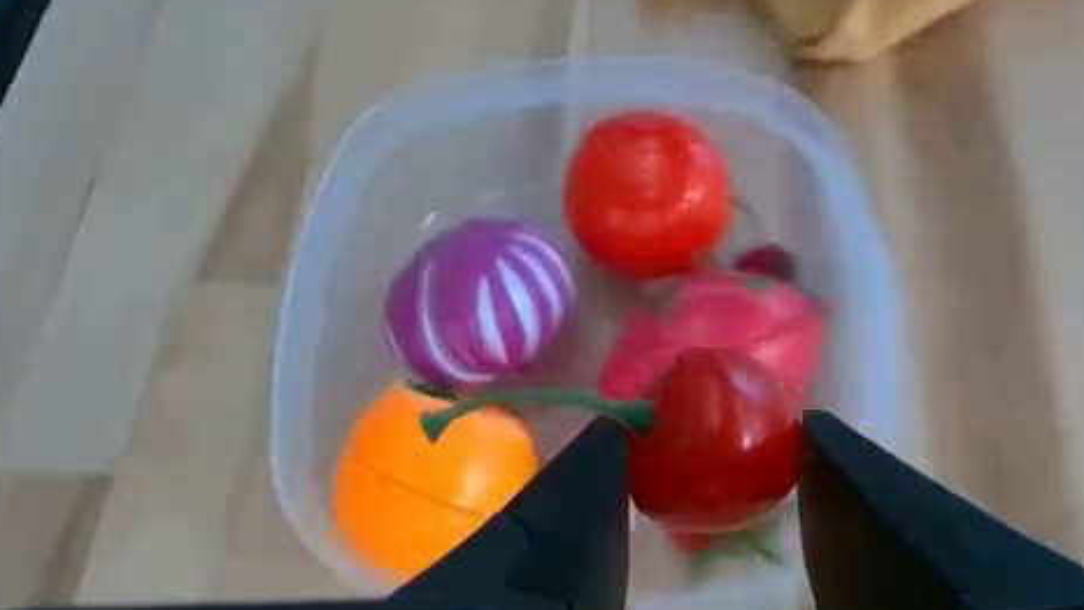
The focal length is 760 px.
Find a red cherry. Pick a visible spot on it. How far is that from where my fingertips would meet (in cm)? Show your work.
Where the fingertips would meet: pixel (722, 448), depth ≈ 10.9 cm
Red cherry: pixel (715, 438), depth ≈ 9.6 cm
Ahead = object depth − fingertip depth = 9.6 − 10.9 = -1.3 cm
Right of the fingertips ≈ -0.2 cm
Down from the fingertips ≈ -0.3 cm
Distance = √(ahead² + right² + down²) = √((-1.3)² + (-0.2)² + (-0.3)²) = 1.3 cm
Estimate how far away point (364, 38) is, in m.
0.314
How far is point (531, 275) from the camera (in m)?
0.215
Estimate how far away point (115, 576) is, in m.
0.228
